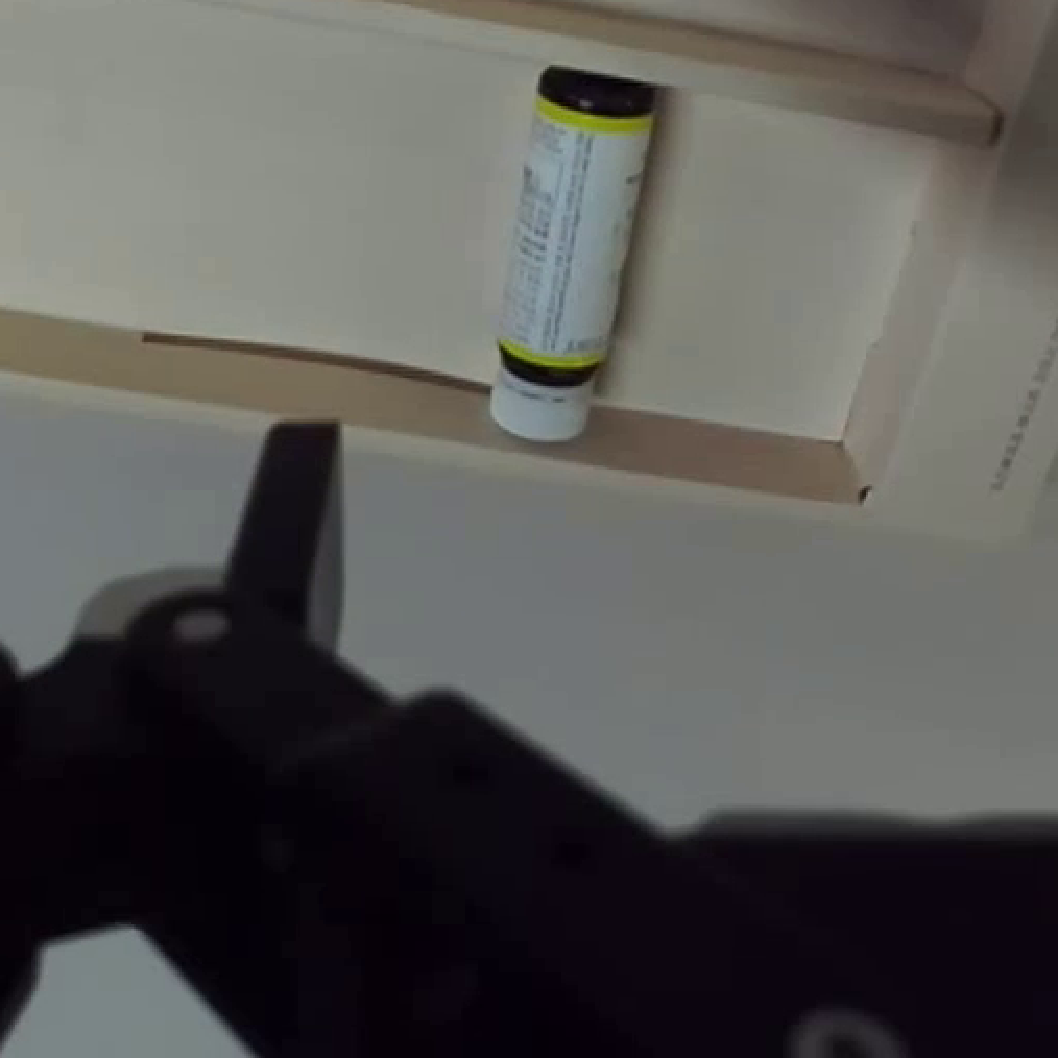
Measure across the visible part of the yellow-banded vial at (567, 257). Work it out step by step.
Real span ≈ 2.4 cm
Endpoints: (510, 246), (624, 269)
Span in the image = √((624 - 510)² + (269 - 246)²) = 116 px
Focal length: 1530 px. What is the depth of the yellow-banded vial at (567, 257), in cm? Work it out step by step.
Depth = focal length × real span / span in the image = 1530 × 2.4 / 116 = 31.7 cm
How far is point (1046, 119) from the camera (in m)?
0.294
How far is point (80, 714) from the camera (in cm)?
11.3
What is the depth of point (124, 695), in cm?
11.2
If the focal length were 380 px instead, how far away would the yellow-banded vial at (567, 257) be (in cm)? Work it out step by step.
Depth = focal length × real span / span in the image = 380 × 2.4 / 116 = 7.9 cm
